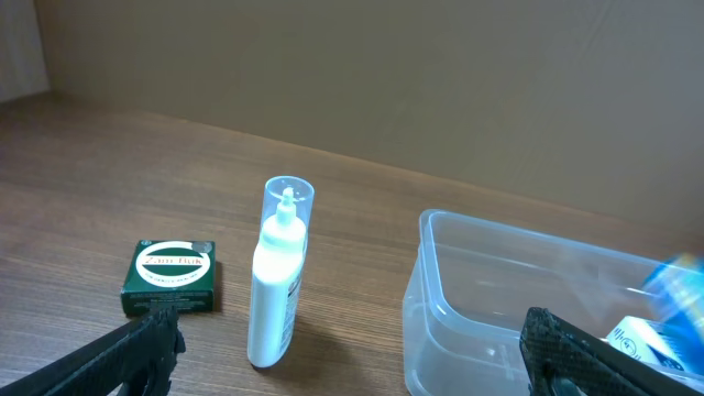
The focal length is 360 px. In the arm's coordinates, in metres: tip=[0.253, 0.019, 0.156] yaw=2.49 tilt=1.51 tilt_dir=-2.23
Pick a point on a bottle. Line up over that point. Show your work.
Bottle: at (279, 252)
Where the gripper would land: below the image
Gap right in the image ≈ -0.030 m
Gap up in the image ≈ 0.102 m
Image right, in the arm's axes = (cos(yaw), sin(yaw)) = (cos(2.49), sin(2.49)) = (-0.795, 0.606)
Image up, in the arm's axes = (-sin(yaw), cos(yaw)) = (-0.606, -0.795)
Move = gap right * image right + gap up * image up = -0.030 * (-0.795, 0.606) + 0.102 * (-0.606, -0.795) = (-0.038, -0.099) m
Target = tip + move = (0.253, 0.019) + (-0.038, -0.099) = (0.215, -0.080) m
Distance to move = sqrt((-0.038)^2 + (-0.099)^2) = 0.106 m
Lined up before moving (within 0.02 m)? 0.106 >= 0.02, so no
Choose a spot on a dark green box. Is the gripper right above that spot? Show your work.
Dark green box: at (169, 281)
Where the gripper would land: below the image
Gap right in the image ≈ -0.113 m
Gap up in the image ≈ 0.140 m
Image right, in the arm's axes = (cos(yaw), sin(yaw)) = (cos(2.49), sin(2.49)) = (-0.795, 0.606)
Image up, in the arm's axes = (-sin(yaw), cos(yaw)) = (-0.606, -0.795)
Move = gap right * image right + gap up * image up = -0.113 * (-0.795, 0.606) + 0.140 * (-0.606, -0.795) = (0.005, -0.180) m
Target = tip + move = (0.253, 0.019) + (0.005, -0.180) = (0.258, -0.161) m
Distance to move = sqrt(0.005^2 + (-0.180)^2) = 0.180 m
Lined up (within 0.02 m)? 0.180 >= 0.02, so no
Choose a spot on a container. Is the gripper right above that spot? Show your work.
Container: at (495, 268)
Where the gripper would land: below the image
Gap right in the image ≈ 0.159 m
Gap up in the image ≈ 0.188 m
Image right, in the arm's axes = (cos(yaw), sin(yaw)) = (cos(2.49), sin(2.49)) = (-0.795, 0.606)
Image up, in the arm's axes = (-sin(yaw), cos(yaw)) = (-0.606, -0.795)
Move = gap right * image right + gap up * image up = 0.159 * (-0.795, 0.606) + 0.188 * (-0.606, -0.795) = (-0.240, -0.053) m
Target = tip + move = (0.253, 0.019) + (-0.240, -0.053) = (0.013, -0.034) m
Distance to move = sqrt((-0.240)^2 + (-0.053)^2) = 0.246 m
Lined up (within 0.02 m)? 0.246 >= 0.02, so no
